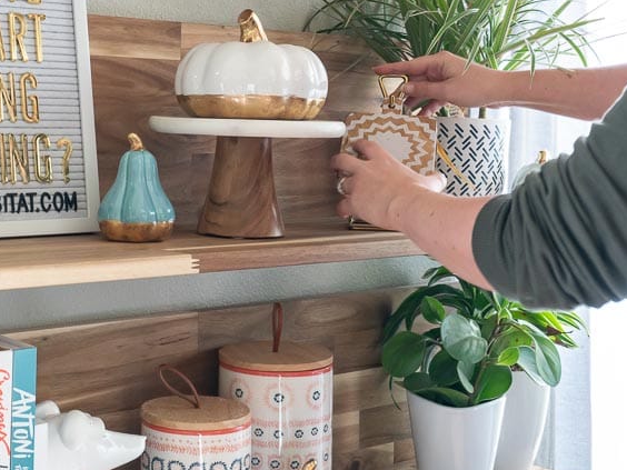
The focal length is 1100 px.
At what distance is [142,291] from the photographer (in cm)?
130

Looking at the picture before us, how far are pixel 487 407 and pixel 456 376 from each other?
5 centimetres

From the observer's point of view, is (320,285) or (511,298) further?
(320,285)

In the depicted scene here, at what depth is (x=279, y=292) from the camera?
147cm

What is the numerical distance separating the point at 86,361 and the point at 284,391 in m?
0.23

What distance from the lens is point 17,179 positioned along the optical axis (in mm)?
1108

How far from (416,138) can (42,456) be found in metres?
0.58

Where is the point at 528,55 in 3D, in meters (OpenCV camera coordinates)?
(0.28, -0.23, 1.46)

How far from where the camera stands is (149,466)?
1.17m

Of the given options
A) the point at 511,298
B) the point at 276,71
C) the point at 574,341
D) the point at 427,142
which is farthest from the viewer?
the point at 574,341

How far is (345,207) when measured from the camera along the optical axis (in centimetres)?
122

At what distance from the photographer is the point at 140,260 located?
3.19 ft

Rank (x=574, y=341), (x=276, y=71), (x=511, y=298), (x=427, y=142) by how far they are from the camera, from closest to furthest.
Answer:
(x=511, y=298), (x=276, y=71), (x=427, y=142), (x=574, y=341)

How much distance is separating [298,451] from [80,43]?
522mm

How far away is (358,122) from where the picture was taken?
4.33 ft

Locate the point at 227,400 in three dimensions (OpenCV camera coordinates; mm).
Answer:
(-96, 183, 1231)

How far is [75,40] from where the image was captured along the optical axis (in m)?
1.16

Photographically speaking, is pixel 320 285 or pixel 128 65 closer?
pixel 128 65

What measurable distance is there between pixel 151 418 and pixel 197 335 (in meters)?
0.19

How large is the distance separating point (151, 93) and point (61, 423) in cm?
41

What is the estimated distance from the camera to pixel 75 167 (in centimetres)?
116

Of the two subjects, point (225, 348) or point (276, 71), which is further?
point (225, 348)

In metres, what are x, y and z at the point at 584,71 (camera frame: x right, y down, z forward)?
(0.32, -0.19, 1.34)
